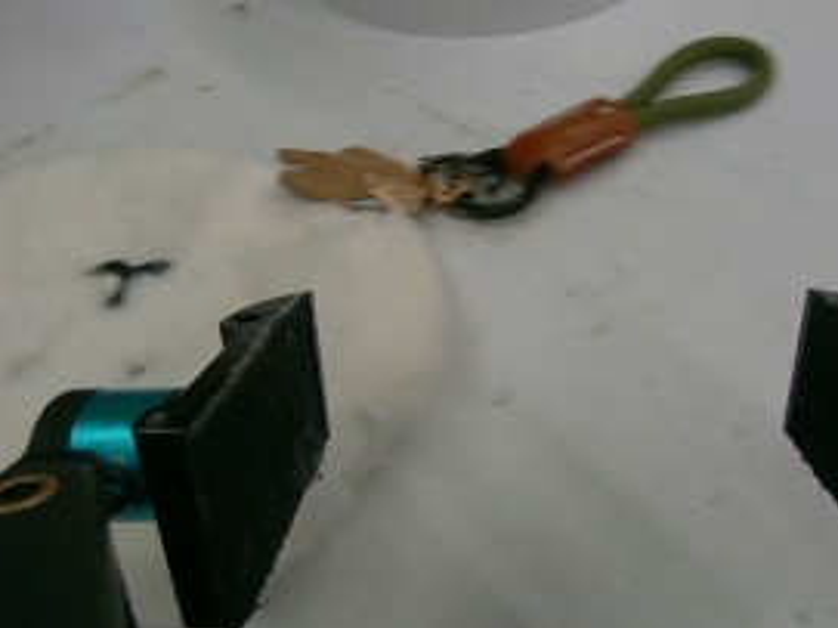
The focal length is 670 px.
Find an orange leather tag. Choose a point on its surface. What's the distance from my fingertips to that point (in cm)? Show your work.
Where the fingertips would meet: pixel (556, 409), depth ≈ 11.2 cm
Orange leather tag: pixel (579, 137), depth ≈ 20.0 cm
Forward = object depth - fingertip depth = 20.0 - 11.2 = 8.8 cm
Right of the fingertips ≈ 1.4 cm
Down from the fingertips ≈ -7.6 cm
Total distance = sqrt(forward^2 + right^2 + down^2) = sqrt(8.8^2 + 1.4^2 + (-7.6)^2) = 11.7 cm
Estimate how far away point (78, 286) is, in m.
0.191
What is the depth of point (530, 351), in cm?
17.2
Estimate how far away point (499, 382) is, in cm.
16.7
